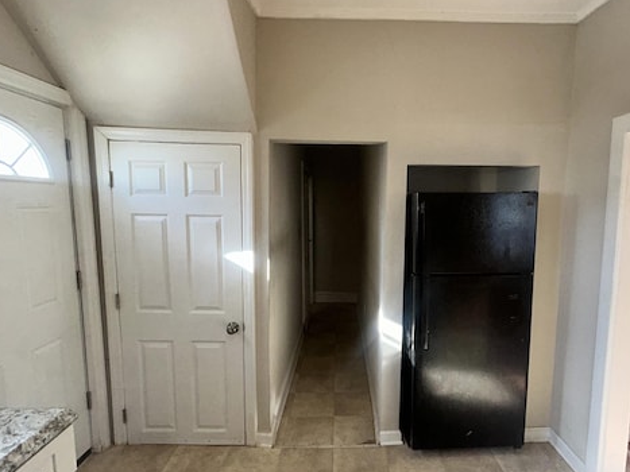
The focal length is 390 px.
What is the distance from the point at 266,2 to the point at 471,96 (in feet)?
4.33

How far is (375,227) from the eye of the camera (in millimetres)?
2907

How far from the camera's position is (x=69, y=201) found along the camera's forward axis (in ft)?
7.84

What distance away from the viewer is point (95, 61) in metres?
2.05

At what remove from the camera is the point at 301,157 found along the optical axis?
172 inches

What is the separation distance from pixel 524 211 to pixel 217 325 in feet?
6.56

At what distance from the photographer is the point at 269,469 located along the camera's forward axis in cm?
235

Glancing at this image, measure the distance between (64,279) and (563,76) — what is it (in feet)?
10.5

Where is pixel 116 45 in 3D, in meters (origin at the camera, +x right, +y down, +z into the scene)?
(-0.93, -0.91, 1.96)

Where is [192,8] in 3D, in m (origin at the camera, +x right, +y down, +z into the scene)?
(-0.53, -1.01, 1.79)

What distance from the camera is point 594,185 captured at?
80.3 inches

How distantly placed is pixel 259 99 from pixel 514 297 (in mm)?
1944

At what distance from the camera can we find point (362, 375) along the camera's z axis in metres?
3.57

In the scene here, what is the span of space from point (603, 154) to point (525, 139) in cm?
45

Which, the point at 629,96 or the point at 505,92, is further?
the point at 505,92

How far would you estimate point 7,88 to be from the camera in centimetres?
195

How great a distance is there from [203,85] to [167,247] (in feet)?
3.26

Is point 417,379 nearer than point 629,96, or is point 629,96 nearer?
point 629,96

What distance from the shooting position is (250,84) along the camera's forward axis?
2.24 meters

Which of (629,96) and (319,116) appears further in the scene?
(319,116)

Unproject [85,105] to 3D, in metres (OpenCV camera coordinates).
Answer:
(-1.27, -0.73, 2.31)
